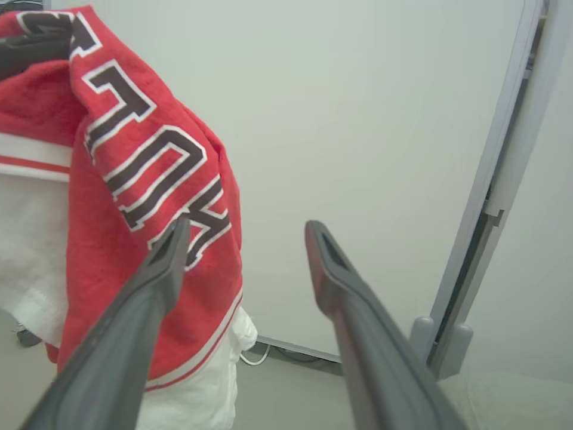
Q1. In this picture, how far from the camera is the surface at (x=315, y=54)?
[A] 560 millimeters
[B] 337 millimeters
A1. [A]

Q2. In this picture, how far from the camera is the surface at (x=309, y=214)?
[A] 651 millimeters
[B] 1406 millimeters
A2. [A]

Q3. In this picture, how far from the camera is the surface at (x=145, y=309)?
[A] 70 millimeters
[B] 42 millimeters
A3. [A]

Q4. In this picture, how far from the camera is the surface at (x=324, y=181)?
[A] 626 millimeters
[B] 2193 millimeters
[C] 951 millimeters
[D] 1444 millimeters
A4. [A]

